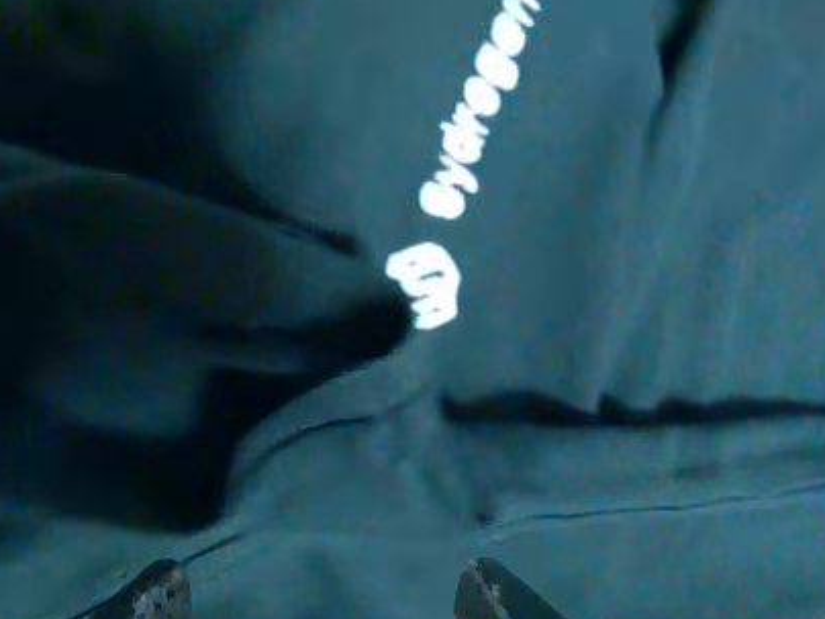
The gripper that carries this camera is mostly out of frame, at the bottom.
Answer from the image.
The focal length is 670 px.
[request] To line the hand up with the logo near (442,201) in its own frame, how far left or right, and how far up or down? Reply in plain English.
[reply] Go 3.3 cm right and 2.9 cm up.
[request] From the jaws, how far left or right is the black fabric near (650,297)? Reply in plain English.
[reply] I'd say 11.7 cm right.
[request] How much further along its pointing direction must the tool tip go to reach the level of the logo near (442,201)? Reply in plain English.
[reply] Around 11.9 cm to go.
